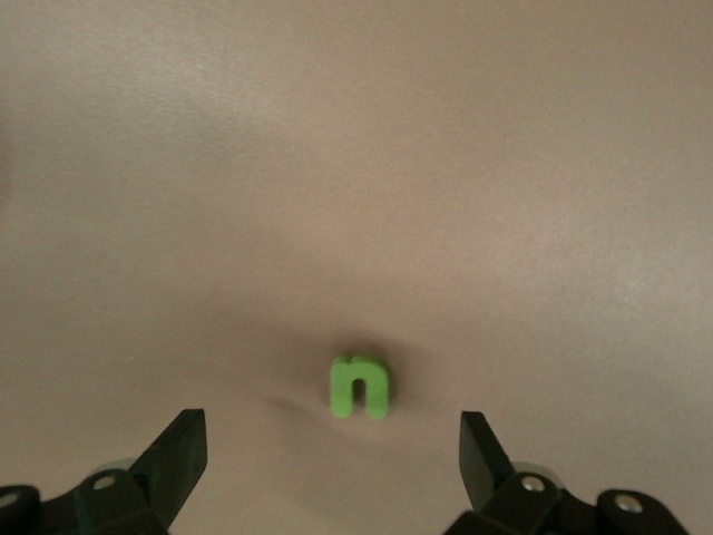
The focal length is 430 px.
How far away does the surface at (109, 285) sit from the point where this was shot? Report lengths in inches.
7
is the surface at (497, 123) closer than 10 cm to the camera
no
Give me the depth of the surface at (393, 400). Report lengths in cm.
18
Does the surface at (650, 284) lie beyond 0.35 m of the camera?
no
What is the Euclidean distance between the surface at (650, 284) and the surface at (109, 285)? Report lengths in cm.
22
